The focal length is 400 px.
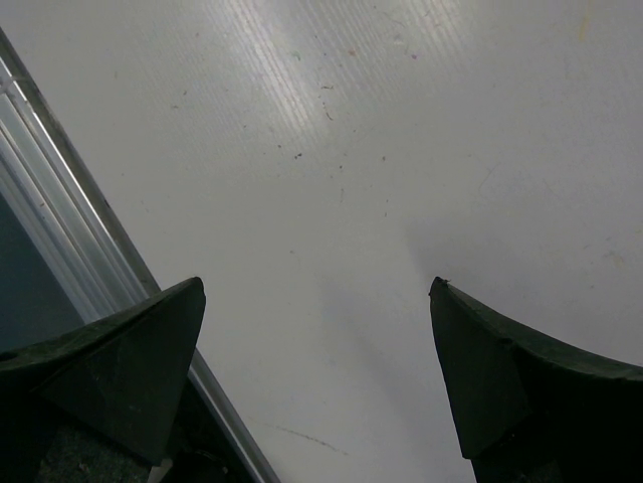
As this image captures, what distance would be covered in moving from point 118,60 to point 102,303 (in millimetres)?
224

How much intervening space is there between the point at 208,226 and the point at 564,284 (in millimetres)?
271

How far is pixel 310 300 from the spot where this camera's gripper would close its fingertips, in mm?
176

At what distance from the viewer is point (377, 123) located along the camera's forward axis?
271mm

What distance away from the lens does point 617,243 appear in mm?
250

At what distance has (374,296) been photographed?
30.6cm

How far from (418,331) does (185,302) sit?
214mm

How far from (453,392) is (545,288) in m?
0.184

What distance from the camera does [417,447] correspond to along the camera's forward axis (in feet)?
1.089

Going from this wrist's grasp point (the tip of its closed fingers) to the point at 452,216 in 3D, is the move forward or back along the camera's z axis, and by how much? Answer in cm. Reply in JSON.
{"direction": "forward", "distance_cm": 12.5}

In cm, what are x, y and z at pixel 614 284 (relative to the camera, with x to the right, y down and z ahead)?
(18.7, 2.9, 25.7)

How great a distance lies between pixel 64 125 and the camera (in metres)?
0.343

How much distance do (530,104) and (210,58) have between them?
0.737 ft

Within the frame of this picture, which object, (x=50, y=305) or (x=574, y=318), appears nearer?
(x=574, y=318)

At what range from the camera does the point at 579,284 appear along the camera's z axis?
0.263 meters

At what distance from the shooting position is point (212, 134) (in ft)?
1.007

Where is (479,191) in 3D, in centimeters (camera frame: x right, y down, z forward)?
(10.1, -3.2, 26.5)

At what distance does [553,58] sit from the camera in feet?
0.766

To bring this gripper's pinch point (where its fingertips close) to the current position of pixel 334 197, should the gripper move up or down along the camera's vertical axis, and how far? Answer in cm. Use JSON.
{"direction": "up", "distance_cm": 4.9}

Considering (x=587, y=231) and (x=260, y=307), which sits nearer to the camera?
(x=587, y=231)

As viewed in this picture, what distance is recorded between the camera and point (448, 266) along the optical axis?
0.284 m

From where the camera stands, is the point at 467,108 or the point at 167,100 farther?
the point at 167,100

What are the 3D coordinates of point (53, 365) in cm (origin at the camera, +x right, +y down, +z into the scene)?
(-5.0, 2.3, 7.1)

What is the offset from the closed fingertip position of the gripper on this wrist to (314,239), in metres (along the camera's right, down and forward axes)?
(-0.006, -0.018, 0.158)

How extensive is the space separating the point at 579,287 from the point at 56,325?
1.590 ft

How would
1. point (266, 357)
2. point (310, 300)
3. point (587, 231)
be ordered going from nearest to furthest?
point (587, 231) → point (310, 300) → point (266, 357)

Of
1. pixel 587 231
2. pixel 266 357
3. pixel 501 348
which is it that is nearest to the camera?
pixel 501 348
